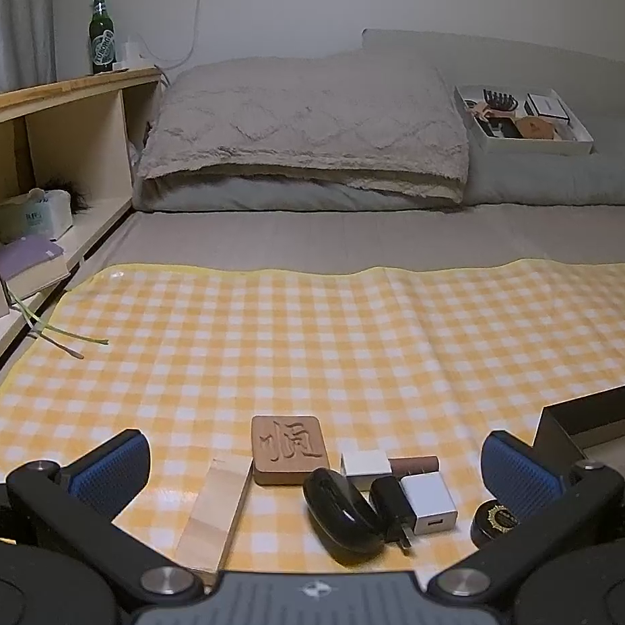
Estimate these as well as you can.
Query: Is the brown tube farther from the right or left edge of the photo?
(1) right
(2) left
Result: 2
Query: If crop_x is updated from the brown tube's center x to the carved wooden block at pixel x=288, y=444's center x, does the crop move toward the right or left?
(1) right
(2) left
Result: 2
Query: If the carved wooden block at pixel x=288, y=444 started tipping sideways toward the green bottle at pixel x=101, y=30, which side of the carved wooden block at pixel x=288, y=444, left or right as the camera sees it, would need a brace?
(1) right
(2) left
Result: 2
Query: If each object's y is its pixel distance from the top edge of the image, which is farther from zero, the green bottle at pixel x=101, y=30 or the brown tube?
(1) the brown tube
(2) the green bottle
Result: 1
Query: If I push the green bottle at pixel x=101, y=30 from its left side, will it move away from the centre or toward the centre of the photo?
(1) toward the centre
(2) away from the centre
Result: 1
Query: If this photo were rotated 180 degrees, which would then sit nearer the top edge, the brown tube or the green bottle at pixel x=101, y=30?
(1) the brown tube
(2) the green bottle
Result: 1
